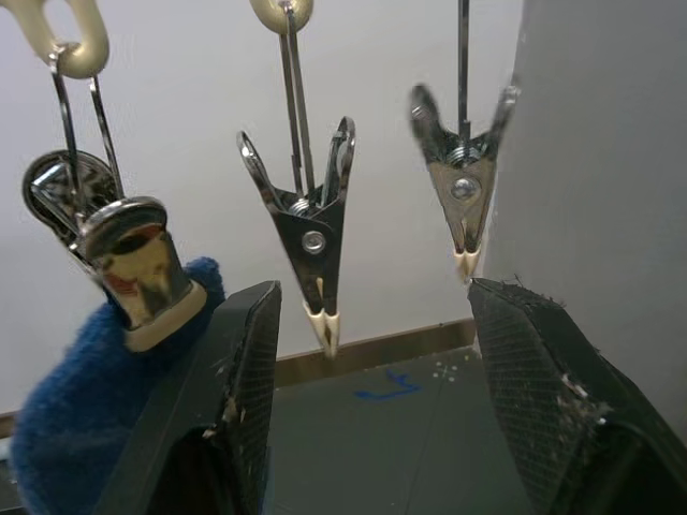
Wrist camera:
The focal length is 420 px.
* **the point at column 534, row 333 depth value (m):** 0.074
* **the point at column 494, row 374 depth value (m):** 0.091
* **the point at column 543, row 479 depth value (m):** 0.070
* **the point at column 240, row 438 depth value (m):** 0.065
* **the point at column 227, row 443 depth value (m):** 0.061
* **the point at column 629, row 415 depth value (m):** 0.059
